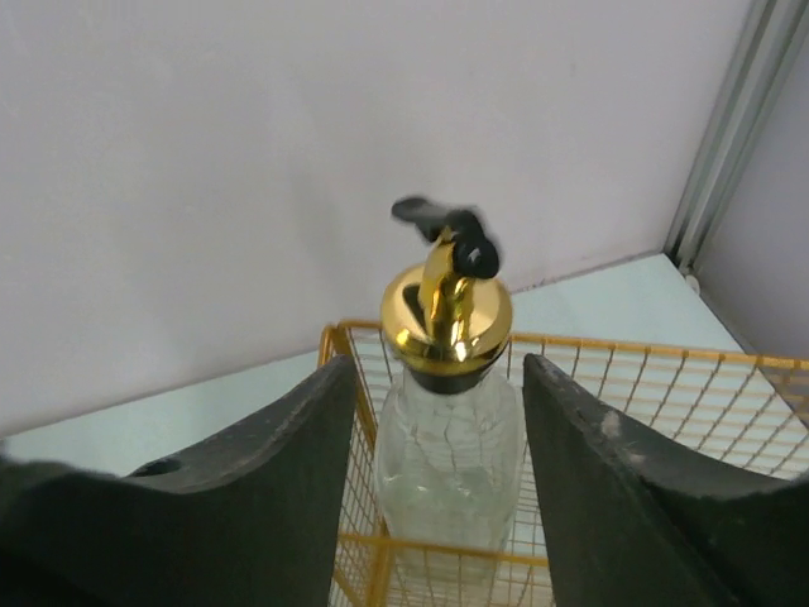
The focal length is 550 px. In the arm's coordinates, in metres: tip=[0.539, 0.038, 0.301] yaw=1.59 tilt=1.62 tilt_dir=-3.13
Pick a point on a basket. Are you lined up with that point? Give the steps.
Basket: pixel (780, 416)
Going straight down, the gripper lands at: (438, 368)
Error right in the picture ~ 0.255 m
Error up in the picture ~ 0.142 m, ignoring height (the point only appears below the landing spot because of the viewpoint)
Picture right, in the arm's axes = (cos(yaw), sin(yaw)) = (cos(1.59), sin(1.59)) = (-0.019, 1.000)
Picture up, in the arm's axes = (-sin(yaw), cos(yaw)) = (-1.000, -0.019)
Move = error right * picture right + error up * picture up = 0.255 * (-0.019, 1.000) + 0.142 * (-1.000, -0.019) = (-0.147, 0.252) m
Target = tip + move = (0.539, 0.038) + (-0.147, 0.252) = (0.392, 0.290) m
Length of the move = sqrt((-0.147)**2 + 0.252**2) = 0.292 m
Lined up (within 0.02 m)? 0.292 >= 0.02, so no
